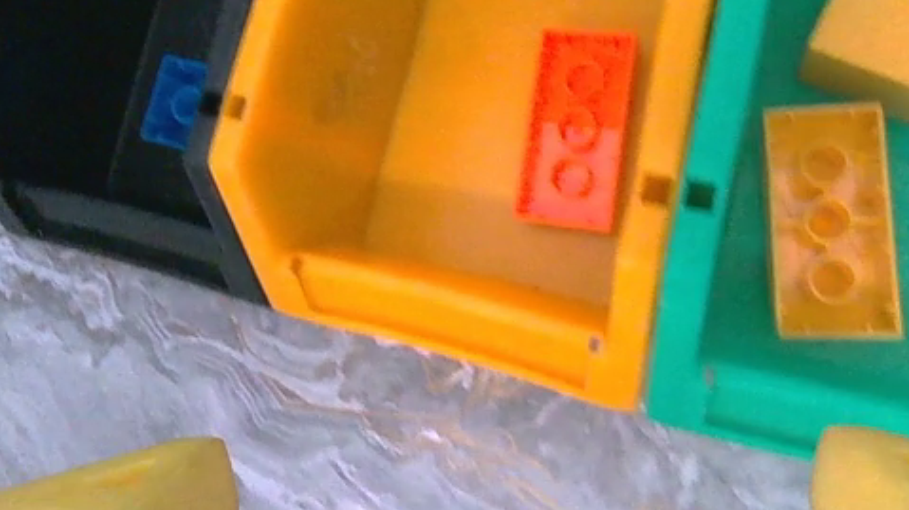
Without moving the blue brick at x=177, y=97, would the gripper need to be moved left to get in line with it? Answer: Yes.
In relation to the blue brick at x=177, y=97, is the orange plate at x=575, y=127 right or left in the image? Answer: Right.
